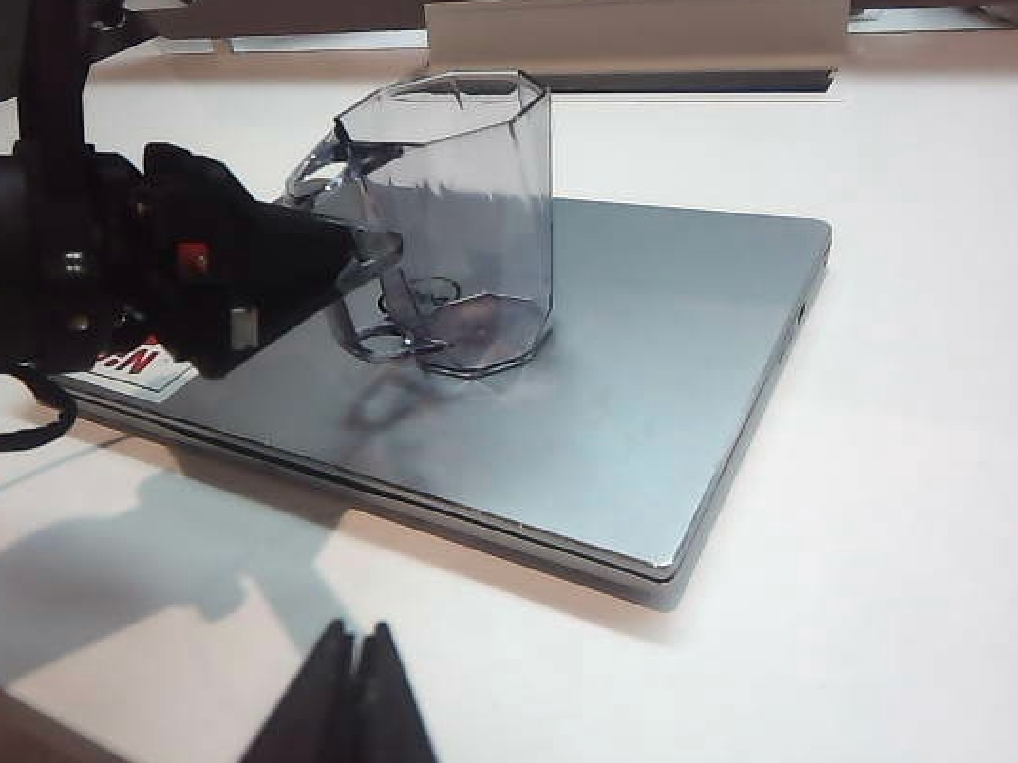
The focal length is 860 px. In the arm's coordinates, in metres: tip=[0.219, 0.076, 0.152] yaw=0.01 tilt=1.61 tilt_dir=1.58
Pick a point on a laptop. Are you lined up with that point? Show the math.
Laptop: pixel (661, 382)
Where the gripper would land if lowered straight down: below the picture
Gap right in the picture ≈ 0.071 m
Gap up in the picture ≈ 0.209 m
Picture right, in the arm's axes = (cos(yaw), sin(yaw)) = (cos(0.01), sin(0.01)) = (1.000, 0.010)
Picture up, in the arm's axes = (-sin(yaw), cos(yaw)) = (-0.010, 1.000)
Move = gap right · picture right + gap up · picture up = 0.071 · (1.000, 0.010) + 0.209 · (-0.010, 1.000) = (0.069, 0.210) m
Target = tip + move = (0.219, 0.076) + (0.069, 0.210) = (0.288, 0.286) m
Length of the move = √(0.069² + 0.210²) = 0.221 m
Lined up (within 0.02 m)? 0.221 ≥ 0.02, so no
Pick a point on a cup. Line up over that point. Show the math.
Cup: pixel (462, 223)
Where the gripper would land if lowered straight down: below the picture
Gap right in the picture ≈ 0.005 m
Gap up in the picture ≈ 0.215 m
Picture right, in the arm's axes = (cos(yaw), sin(yaw)) = (cos(0.01), sin(0.01)) = (1.000, 0.010)
Picture up, in the arm's axes = (-sin(yaw), cos(yaw)) = (-0.010, 1.000)
Move = gap right · picture right + gap up · picture up = 0.005 · (1.000, 0.010) + 0.215 · (-0.010, 1.000) = (0.003, 0.215) m
Target = tip + move = (0.219, 0.076) + (0.003, 0.215) = (0.222, 0.291) m
Length of the move = √(0.003² + 0.215²) = 0.215 m
Lined up before the move (within 0.02 m)? 0.215 ≥ 0.02, so no
